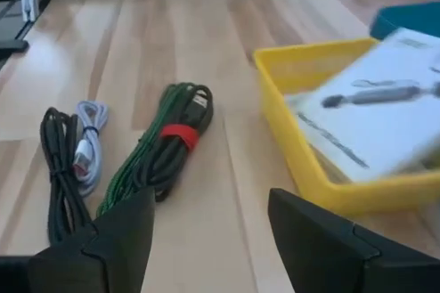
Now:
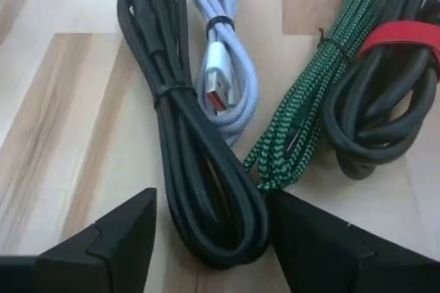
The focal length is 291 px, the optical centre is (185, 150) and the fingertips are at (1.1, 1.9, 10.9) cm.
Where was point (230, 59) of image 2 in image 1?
[91, 147]
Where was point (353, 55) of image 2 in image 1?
[154, 142]
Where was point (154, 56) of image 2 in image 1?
[53, 155]
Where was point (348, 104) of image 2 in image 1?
[143, 167]
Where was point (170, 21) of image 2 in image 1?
[63, 138]
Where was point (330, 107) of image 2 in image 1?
[136, 169]
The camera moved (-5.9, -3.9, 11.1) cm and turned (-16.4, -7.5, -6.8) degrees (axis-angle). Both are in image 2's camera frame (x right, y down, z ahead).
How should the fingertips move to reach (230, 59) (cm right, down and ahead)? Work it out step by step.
Same point in image 1: (91, 147)
Lens distortion: small
Without the rotation = (91, 147) rotated by (16.4, 7.5, 6.8) degrees = (134, 53)
Parallax in x = 134 - 230 = -96 px
Pixels from centre = 134 - 185 = -51 px
Depth = (focal length · move right - pixels from centre · move ahead) / parallax = (291 · (-5.9) - (-51) · 11.1) / (-96) = (-1716.9 - (-566.1)) / (-96) = -1150.8 / (-96) = 12.0 cm
Right of the camera = (x - centre x) · depth / focal length = (230 - 185) · 12.0 / 291 = 1.9 cm
Down from the camera = (y - centre y) · depth / focal length = (59 - 150) · 12.0 / 291 = -3.8 cm
From the fingertips = (right, down, depth) - fingertips = (1.9, -3.8, 12.0) - (1.1, 1.9, 10.9) = (0.8, -5.7, 1.1) cm
Would the fingertips close on that exact spot? no
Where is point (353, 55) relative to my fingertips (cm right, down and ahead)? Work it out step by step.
Same point in image 1: (154, 142)
Lens distortion: small
Without the rotation = (154, 142) rotated by (16.4, 7.5, 6.8) degrees = (198, 54)
Parallax in x = 198 - 353 = -155 px
Pixels from centre = 198 - 185 = 13 px
Depth = (focal length · move right - pixels from centre · move ahead) / parallax = (291 · (-5.9) - 13 · 11.1) / (-155) = (-1716.9 - 144.3) / (-155) = -1861.2 / (-155) = 12.0 cm
Right of the camera = (x - centre x) · depth / focal length = (353 - 185) · 12.0 / 291 = 6.9 cm
Down from the camera = (y - centre y) · depth / focal length = (55 - 150) · 12.0 / 291 = -3.9 cm
From the fingertips = (right, down, depth) - fingertips = (6.9, -3.9, 12.0) - (1.1, 1.9, 10.9) = (5.8, -5.8, 1.1) cm
Would the fingertips close on that exact spot? no
